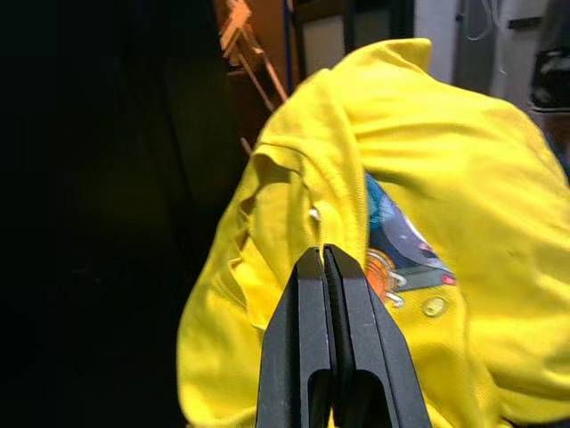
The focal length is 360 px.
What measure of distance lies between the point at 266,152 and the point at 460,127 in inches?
5.20

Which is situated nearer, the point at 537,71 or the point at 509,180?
the point at 509,180

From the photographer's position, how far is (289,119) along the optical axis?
257 millimetres

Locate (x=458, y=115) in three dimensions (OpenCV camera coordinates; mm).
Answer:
(119, -64, 247)

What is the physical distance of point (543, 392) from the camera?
0.151 metres

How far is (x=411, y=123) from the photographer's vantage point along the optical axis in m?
0.244

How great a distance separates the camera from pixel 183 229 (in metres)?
0.437

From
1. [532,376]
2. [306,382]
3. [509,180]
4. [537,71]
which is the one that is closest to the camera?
[306,382]

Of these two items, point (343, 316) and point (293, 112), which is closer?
point (343, 316)

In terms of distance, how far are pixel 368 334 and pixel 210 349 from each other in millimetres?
185

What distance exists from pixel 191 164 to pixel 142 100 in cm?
8.9

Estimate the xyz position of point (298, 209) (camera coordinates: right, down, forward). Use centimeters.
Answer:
(0.8, 0.1, 22.6)

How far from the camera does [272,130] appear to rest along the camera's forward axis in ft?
0.880

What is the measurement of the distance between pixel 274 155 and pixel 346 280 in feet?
0.538

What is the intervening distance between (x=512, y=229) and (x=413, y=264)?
5.9cm

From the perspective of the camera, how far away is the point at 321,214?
0.660ft

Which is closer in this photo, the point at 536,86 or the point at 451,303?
the point at 451,303

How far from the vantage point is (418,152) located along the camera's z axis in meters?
0.231

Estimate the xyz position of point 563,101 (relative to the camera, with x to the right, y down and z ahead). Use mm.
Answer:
(754, -289, 973)

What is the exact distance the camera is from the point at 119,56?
34.6 centimetres

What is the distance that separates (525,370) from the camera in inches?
5.90

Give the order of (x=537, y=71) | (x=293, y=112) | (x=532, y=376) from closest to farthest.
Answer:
(x=532, y=376) → (x=293, y=112) → (x=537, y=71)

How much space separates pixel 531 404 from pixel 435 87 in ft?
0.754
